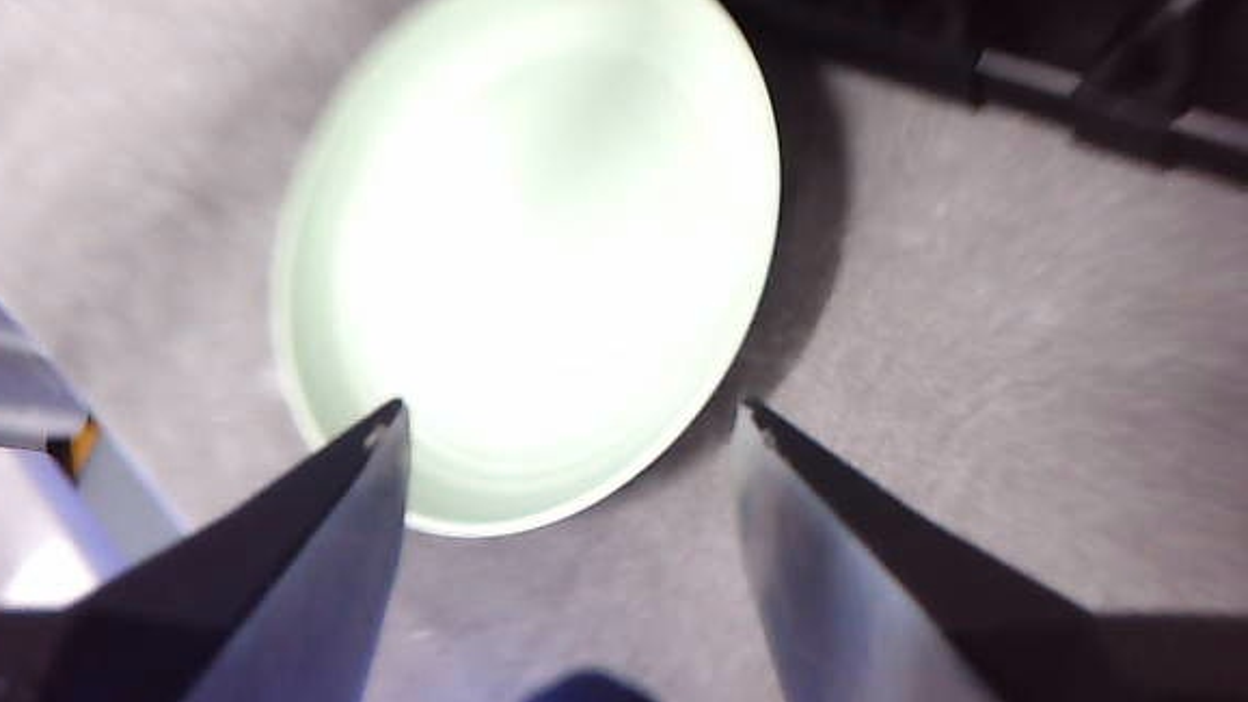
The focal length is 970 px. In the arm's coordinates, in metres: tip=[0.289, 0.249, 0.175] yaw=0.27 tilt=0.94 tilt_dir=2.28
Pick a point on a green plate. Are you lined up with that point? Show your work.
Green plate: at (530, 221)
Going straight down, the gripper lands at: (865, 558)
Error right in the image ≈ -0.103 m
Error up in the image ≈ 0.120 m
Image right, in the arm's axes = (cos(yaw), sin(yaw)) = (cos(0.27), sin(0.27)) = (0.964, 0.267)
Image up, in the arm's axes = (-sin(yaw), cos(yaw)) = (-0.267, 0.964)
Move = error right × image right + error up × image up = -0.103 × (0.964, 0.267) + 0.120 × (-0.267, 0.964) = (-0.131, 0.088) m
Target = tip + move = (0.289, 0.249) + (-0.131, 0.088) = (0.158, 0.337) m
Distance to move = √((-0.131)² + 0.088²) = 0.158 m
Lined up (within 0.02 m)? 0.158 ≥ 0.02, so no
